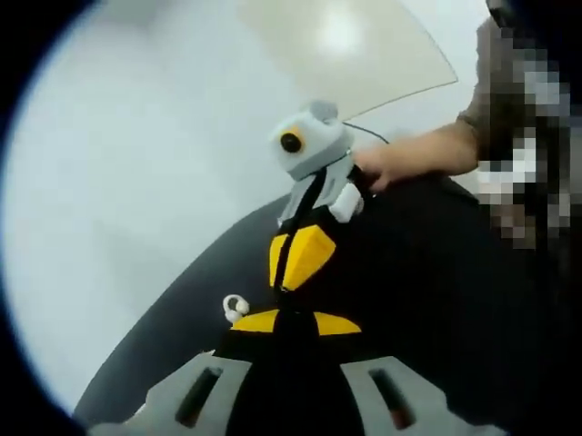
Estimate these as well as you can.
What distance is the spot at (260, 122) from the camera at? Roughly is fine.
Answer: 643 millimeters
the depth at the spot at (446, 234)? Roughly is fine.
Answer: 118 millimeters
Please report the distance between the lens and the spot at (342, 331). Roughly is fine.
Answer: 80 millimeters
The spot at (301, 193) vs the spot at (157, 313), which is nearer the lens?
Answer: The spot at (301, 193)
Depth estimate for the spot at (154, 115), please. Roughly is fine.
Answer: 526 millimeters
Please report the distance between the lens and the spot at (167, 188). Roughly is fine.
Answer: 560 millimeters
how far away is the spot at (301, 193) from the spot at (446, 234)
Roughly is fine.
Answer: 147 millimeters
